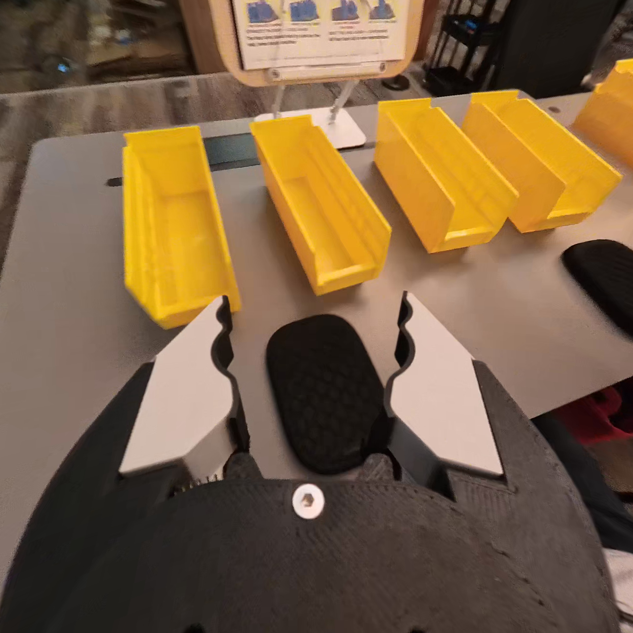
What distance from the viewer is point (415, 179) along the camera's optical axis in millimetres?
427

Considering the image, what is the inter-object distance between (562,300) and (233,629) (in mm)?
553

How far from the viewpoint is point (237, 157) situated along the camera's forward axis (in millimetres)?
543

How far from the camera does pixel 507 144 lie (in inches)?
18.20

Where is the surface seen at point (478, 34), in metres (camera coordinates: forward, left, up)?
(1.619, -0.990, 1.718)

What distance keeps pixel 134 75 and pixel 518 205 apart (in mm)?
3068

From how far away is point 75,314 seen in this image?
1.179ft

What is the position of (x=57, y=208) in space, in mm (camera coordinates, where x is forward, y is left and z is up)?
(448, 437, 182)

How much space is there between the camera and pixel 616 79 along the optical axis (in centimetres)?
60.8

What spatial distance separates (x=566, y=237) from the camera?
0.485 m

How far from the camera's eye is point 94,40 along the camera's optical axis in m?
2.181

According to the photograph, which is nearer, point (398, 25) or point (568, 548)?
point (568, 548)

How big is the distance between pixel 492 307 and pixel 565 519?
0.420 metres

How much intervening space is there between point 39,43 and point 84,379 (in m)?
3.945

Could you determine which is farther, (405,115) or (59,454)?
(405,115)

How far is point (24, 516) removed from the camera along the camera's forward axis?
0.258m

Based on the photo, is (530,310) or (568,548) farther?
(530,310)

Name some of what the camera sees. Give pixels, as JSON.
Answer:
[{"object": "sign stand", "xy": [328, 126]}]
